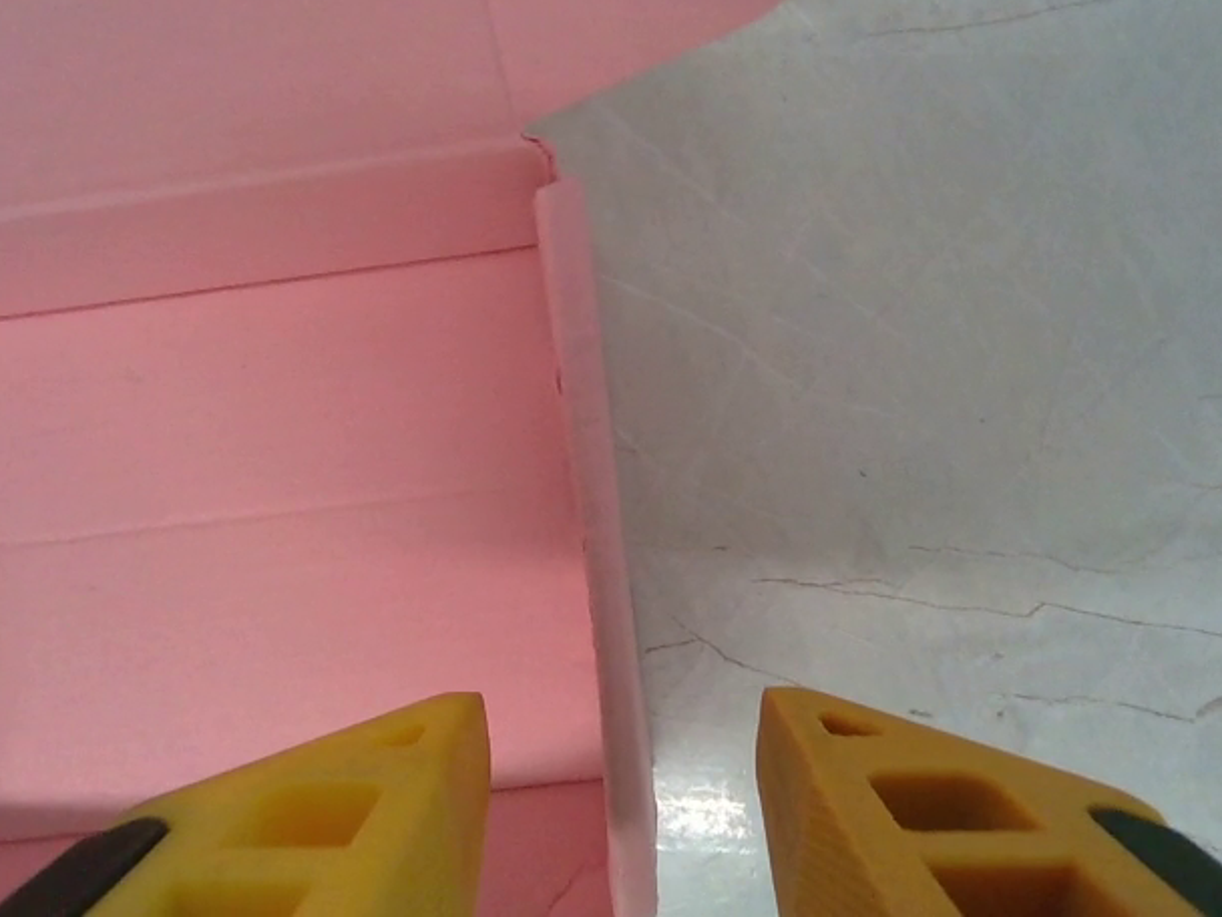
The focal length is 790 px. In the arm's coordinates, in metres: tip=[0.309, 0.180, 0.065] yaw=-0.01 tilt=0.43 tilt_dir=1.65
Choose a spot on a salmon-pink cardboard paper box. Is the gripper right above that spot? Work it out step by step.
Salmon-pink cardboard paper box: at (298, 495)
Where the gripper would land: (630, 619)
Offset right in the image ≈ -0.061 m
Offset up in the image ≈ 0.023 m
Image right, in the arm's axes = (cos(yaw), sin(yaw)) = (cos(-0.01), sin(-0.01)) = (1.000, -0.010)
Image up, in the arm's axes = (-sin(yaw), cos(yaw)) = (0.010, 1.000)
Move = offset right * image right + offset up * image up = -0.061 * (1.000, -0.010) + 0.023 * (0.010, 1.000) = (-0.061, 0.024) m
Target = tip + move = (0.309, 0.180) + (-0.061, 0.024) = (0.248, 0.204) m
Length of the move = sqrt((-0.061)^2 + 0.024^2) = 0.066 m
Lined up (within 0.02 m)? 0.066 >= 0.02, so no
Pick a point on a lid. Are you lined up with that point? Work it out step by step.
Lid: at (137, 73)
Where the gripper would land: (630, 619)
Offset right in the image ≈ -0.088 m
Offset up in the image ≈ 0.100 m
Image right, in the arm's axes = (cos(yaw), sin(yaw)) = (cos(-0.01), sin(-0.01)) = (1.000, -0.010)
Image up, in the arm's axes = (-sin(yaw), cos(yaw)) = (0.010, 1.000)
Move = offset right * image right + offset up * image up = -0.088 * (1.000, -0.010) + 0.100 * (0.010, 1.000) = (-0.087, 0.101) m
Target = tip + move = (0.309, 0.180) + (-0.087, 0.101) = (0.222, 0.281) m
Length of the move = sqrt((-0.087)^2 + 0.101^2) = 0.133 m
Lined up (within 0.02 m)? 0.133 >= 0.02, so no
